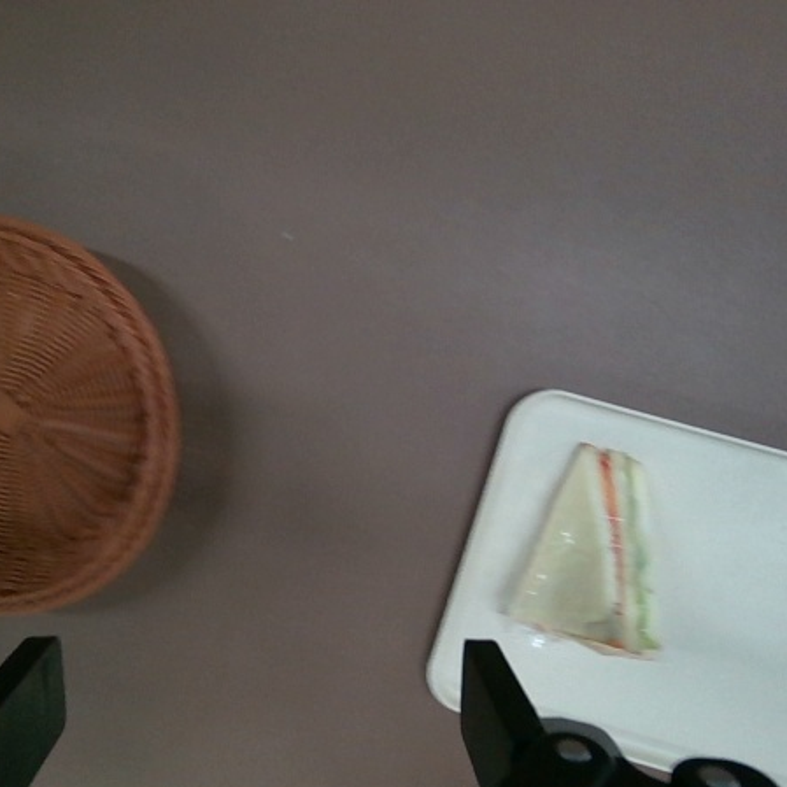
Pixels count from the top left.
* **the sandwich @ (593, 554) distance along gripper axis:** 33.3 centimeters
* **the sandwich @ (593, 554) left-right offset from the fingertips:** right: 22.1 centimeters
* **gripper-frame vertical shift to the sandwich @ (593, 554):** down: 9.8 centimeters
